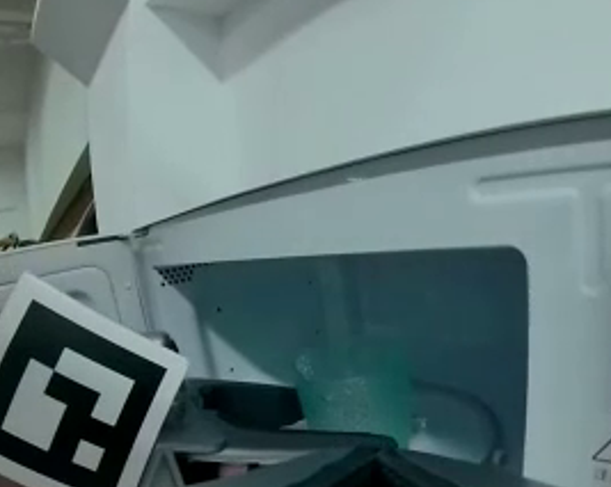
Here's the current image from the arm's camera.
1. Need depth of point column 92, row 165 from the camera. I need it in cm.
87.9 cm
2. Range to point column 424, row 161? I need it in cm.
9.9 cm
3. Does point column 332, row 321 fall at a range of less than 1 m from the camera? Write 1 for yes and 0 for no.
1
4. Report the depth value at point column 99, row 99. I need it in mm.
787 mm
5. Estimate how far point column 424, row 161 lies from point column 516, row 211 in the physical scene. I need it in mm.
32 mm
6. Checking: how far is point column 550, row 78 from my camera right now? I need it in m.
0.283 m
